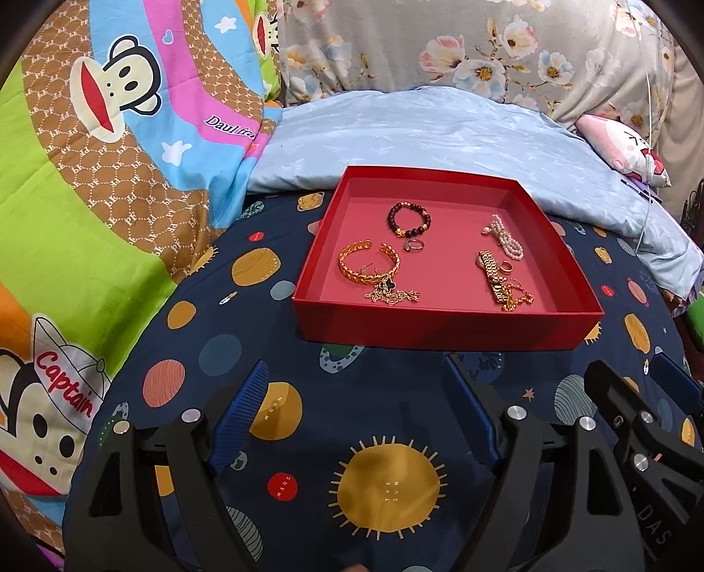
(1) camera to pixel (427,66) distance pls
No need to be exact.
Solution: 764 millimeters
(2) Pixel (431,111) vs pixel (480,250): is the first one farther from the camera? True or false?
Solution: True
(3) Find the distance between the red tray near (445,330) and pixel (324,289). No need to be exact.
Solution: 117 millimeters
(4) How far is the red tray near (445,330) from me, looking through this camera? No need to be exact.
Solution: 174 millimeters
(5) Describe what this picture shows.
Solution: A red tray holding several pieces of jewelry sits on a bed with a dark blue patterned cover, with black gripper arms in the foreground.
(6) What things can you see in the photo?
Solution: There is a red tray, bracelets, rings, a gold watch, a string of white beads, colorful bedding, a floral pillow and black gripper arms.
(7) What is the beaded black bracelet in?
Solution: The red tray
